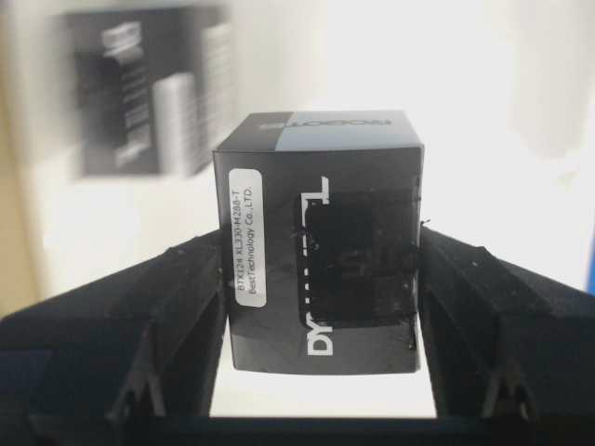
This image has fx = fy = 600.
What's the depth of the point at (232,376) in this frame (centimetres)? 30.5
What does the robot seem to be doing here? Picking up or moving a small box
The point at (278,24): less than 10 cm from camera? No.
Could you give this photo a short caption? A black gripper holds a small dark box above a pale, blurry surface.
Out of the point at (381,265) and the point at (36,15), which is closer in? point at (381,265)
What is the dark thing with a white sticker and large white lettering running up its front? It is a small product box, held between the gripper's fingers.
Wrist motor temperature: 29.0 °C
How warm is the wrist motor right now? The wrist motor is at 29.0 °C.
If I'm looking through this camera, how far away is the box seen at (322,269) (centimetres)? 13.1
